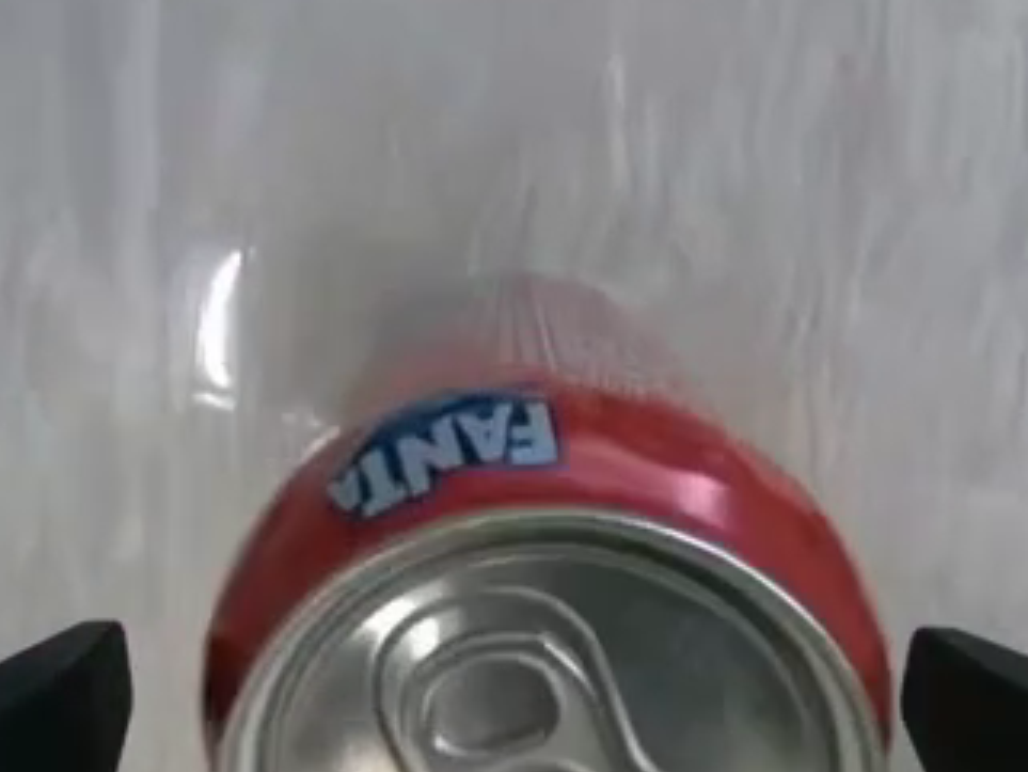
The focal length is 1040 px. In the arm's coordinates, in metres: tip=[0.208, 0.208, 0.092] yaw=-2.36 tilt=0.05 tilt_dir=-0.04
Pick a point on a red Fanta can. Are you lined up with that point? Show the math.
Red Fanta can: pixel (546, 738)
Where the gripper would land: (521, 669)
Gap right in the image ≈ 0.001 m
Gap up in the image ≈ 0.003 m
Image right, in the arm's axes = (cos(yaw), sin(yaw)) = (cos(-2.36), sin(-2.36)) = (-0.710, -0.704)
Image up, in the arm's axes = (-sin(yaw), cos(yaw)) = (0.704, -0.710)
Move = gap right × image right + gap up × image up = 0.001 × (-0.710, -0.704) + 0.003 × (0.704, -0.710) = (0.001, -0.003) m
Target = tip + move = (0.208, 0.208) + (0.001, -0.003) = (0.209, 0.205) m
Distance to move = √(0.001² + (-0.003)²) = 0.003 m
Lined up (within 0.02 m)? 0.003 < 0.02, so yes
